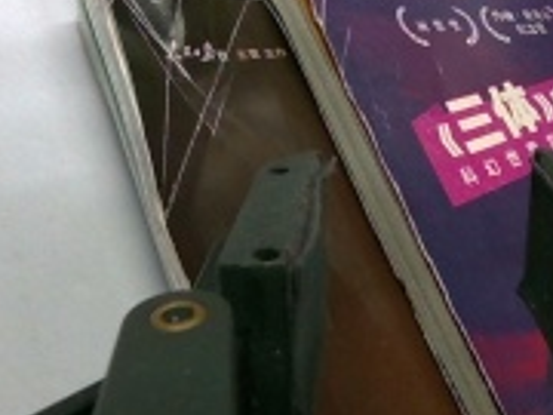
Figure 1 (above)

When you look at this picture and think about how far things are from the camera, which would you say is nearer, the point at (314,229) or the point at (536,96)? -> The point at (314,229).
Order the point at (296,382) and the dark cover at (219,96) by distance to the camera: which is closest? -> The point at (296,382).
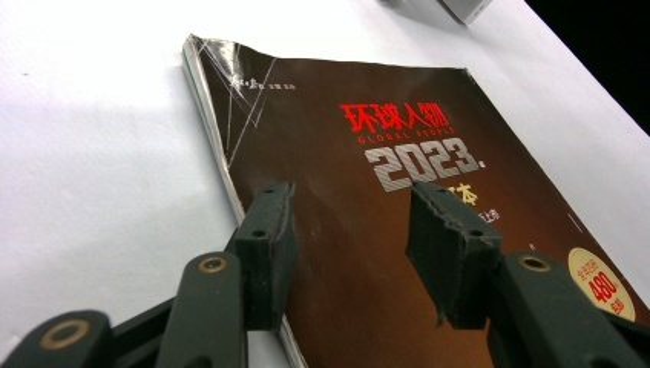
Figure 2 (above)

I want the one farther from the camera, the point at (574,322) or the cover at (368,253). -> The cover at (368,253).
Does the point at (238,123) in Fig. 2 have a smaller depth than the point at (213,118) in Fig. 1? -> Yes.
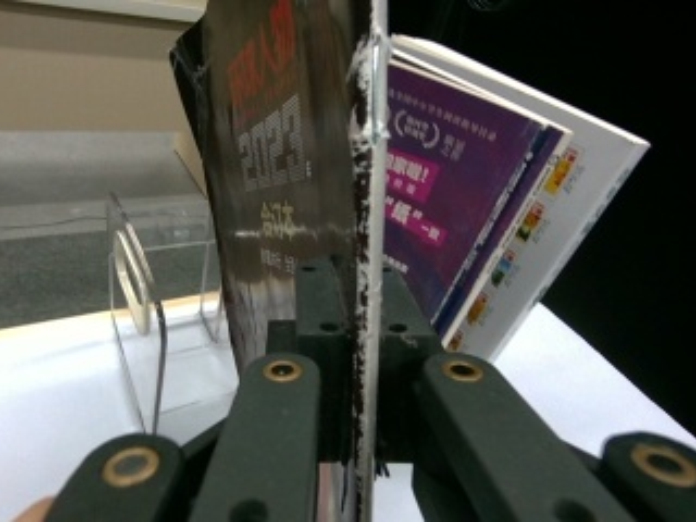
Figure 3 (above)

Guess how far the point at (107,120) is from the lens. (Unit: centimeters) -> Approximately 139.5 cm.
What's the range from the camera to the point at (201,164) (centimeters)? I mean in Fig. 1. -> Approximately 14.3 cm.
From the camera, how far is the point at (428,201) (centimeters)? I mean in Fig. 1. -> Approximately 14.7 cm.
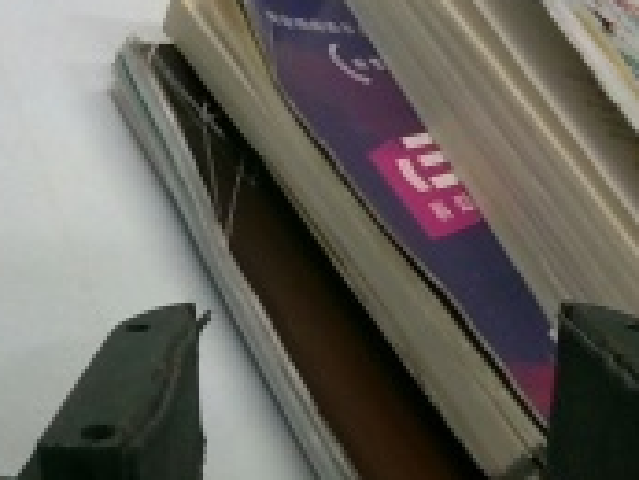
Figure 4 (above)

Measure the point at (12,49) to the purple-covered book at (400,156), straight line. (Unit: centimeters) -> Approximately 9.3 cm.
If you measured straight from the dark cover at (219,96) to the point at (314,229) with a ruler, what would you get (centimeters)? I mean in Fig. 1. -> Approximately 7.6 cm.
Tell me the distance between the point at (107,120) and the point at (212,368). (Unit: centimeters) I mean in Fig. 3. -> Approximately 129.6 cm.
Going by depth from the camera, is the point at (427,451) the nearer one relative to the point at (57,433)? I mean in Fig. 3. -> Yes.
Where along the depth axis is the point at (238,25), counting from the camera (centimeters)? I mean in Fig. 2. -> Approximately 17.3 cm.
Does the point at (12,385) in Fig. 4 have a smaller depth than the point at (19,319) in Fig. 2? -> No.
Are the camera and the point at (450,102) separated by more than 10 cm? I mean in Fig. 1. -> Yes.
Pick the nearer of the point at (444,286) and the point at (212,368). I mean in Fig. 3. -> The point at (444,286).
